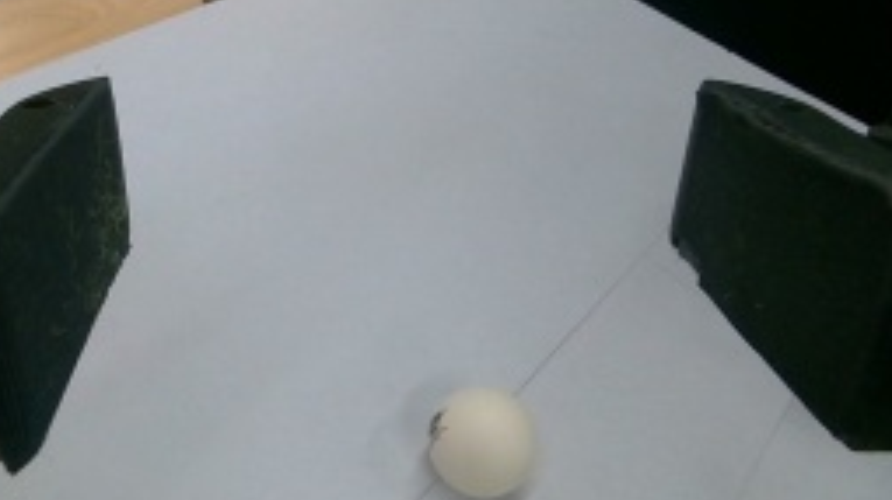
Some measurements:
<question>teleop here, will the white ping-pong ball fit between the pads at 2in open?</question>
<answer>Yes</answer>
